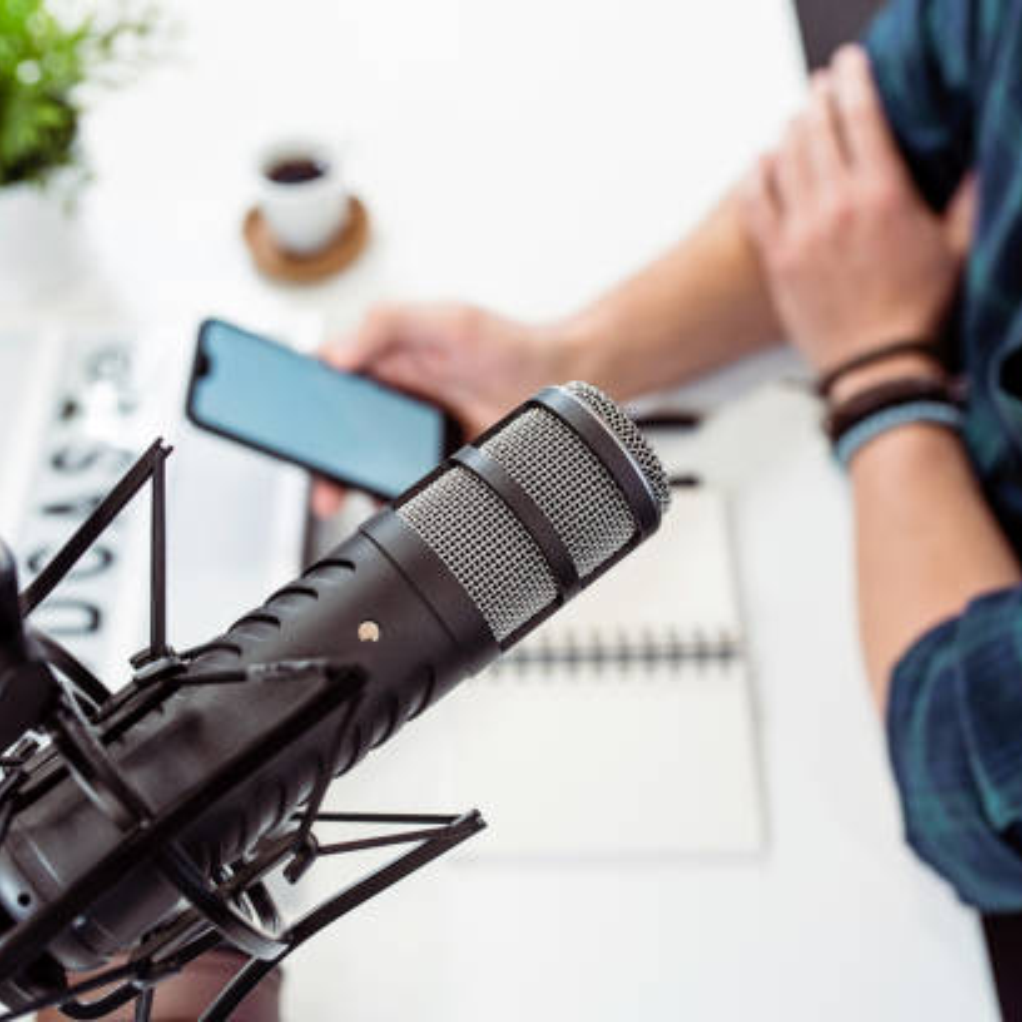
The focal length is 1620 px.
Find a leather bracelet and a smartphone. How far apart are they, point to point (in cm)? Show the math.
Leather bracelet: pixel (872, 361), depth ≈ 93.4 cm
Smartphone: pixel (314, 412), depth ≈ 89.0 cm
Gap in the image plane ≈ 31.6 cm
Depth gap = 93.4 - 89.0 = 4.4 cm
Straight-line distance = √(gap in the image plane² + depth gap²) = √(31.6² + 4.4²) = 31.9 cm
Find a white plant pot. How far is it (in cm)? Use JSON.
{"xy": [13, 229], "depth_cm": 94.7}
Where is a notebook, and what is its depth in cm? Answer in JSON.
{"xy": [617, 715], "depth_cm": 85.2}
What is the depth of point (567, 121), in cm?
110.7
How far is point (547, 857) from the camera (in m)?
0.822
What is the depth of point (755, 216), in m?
0.998
